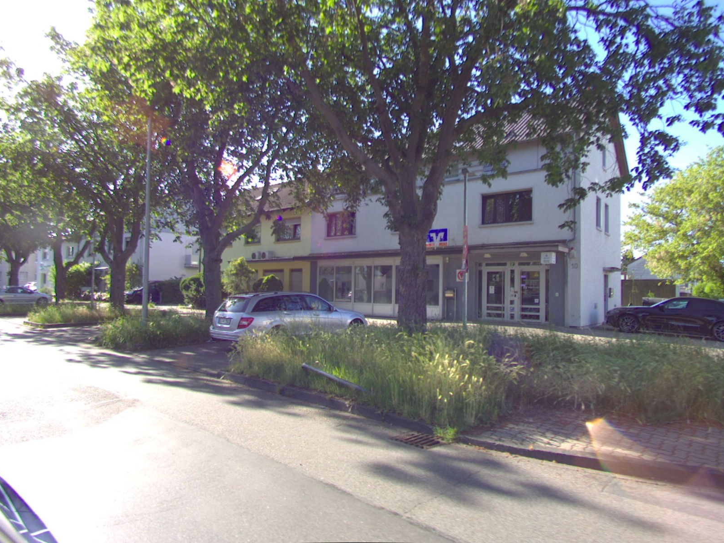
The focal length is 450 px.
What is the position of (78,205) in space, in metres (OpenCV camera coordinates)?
(-12.37, -2.81, 19.72)

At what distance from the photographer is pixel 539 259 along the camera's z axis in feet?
58.2

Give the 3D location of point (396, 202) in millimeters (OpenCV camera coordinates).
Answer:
(668, -1290, 8614)

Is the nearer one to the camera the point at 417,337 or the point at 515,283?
the point at 417,337

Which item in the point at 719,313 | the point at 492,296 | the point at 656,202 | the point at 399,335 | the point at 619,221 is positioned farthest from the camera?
the point at 656,202

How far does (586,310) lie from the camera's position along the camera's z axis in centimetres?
1731

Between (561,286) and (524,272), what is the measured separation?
5.37ft

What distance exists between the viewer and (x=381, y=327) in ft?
27.8

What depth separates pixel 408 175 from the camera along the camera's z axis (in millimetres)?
9176

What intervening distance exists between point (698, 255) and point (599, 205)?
17195 millimetres

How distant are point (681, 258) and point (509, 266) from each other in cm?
2169

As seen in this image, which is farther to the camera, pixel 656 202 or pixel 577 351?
pixel 656 202

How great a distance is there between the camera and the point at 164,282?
3950cm

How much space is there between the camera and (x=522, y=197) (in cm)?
2093

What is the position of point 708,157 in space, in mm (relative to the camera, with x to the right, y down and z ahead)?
(25461, -8135, 33186)

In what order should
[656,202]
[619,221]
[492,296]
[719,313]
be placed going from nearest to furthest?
[719,313] < [492,296] < [619,221] < [656,202]

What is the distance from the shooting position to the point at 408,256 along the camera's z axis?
29.5 ft

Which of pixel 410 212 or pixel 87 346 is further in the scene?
pixel 87 346

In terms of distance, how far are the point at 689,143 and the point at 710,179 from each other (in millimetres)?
27918

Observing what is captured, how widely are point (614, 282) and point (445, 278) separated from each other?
1033cm

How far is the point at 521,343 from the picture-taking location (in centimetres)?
673

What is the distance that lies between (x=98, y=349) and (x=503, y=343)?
9.99m

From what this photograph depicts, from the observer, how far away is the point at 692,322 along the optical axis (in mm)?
15878
